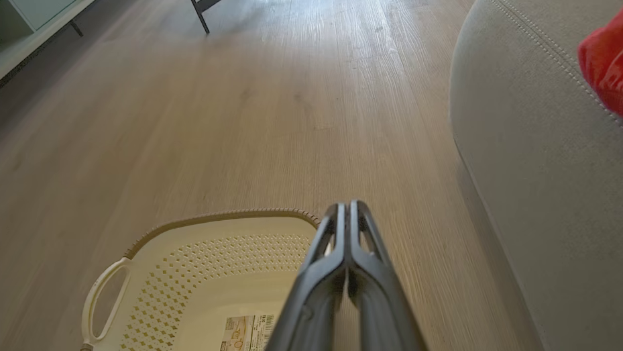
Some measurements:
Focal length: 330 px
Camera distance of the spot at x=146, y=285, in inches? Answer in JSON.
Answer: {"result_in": 19.3}
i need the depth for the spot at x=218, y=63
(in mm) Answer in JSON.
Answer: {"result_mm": 1164}
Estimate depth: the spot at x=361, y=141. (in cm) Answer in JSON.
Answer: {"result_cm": 74.1}
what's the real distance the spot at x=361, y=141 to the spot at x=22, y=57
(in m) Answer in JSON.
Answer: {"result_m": 1.299}
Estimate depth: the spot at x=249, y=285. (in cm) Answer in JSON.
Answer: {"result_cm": 52.5}
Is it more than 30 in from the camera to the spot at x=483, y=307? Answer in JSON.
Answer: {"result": false}
